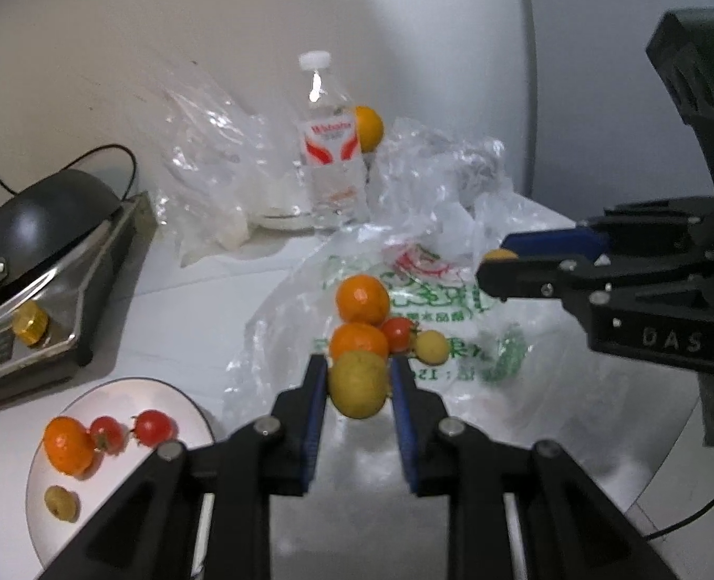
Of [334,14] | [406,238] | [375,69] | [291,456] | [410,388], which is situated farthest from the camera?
[375,69]

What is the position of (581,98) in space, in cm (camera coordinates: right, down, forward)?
(41.1, -34.6, 40.1)

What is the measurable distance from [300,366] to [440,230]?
0.162m

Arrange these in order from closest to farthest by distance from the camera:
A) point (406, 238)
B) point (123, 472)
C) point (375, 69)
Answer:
point (123, 472) → point (406, 238) → point (375, 69)

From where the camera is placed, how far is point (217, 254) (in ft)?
1.337

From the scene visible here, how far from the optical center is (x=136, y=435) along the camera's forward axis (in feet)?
0.523

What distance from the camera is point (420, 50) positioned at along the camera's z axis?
0.559 metres

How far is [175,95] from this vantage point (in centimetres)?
25.4

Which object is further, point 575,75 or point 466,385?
point 575,75

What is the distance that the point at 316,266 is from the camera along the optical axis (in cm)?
27.9

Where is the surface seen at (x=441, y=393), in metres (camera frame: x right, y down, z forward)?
(0.057, 0.070, 0.205)

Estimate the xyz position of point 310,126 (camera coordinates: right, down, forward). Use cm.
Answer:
(-4.5, -15.6, 27.7)

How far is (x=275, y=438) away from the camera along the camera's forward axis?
0.239 feet

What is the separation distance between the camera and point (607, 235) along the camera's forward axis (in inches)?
4.70

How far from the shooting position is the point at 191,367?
0.244 metres

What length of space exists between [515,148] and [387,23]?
504mm

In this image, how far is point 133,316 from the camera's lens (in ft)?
1.017

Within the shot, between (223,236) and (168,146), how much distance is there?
142mm

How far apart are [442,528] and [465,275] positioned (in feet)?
0.699

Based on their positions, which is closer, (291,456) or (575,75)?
(291,456)

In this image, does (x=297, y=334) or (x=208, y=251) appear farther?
(x=208, y=251)

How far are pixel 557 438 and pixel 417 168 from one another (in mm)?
258

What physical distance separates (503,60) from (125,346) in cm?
97.6
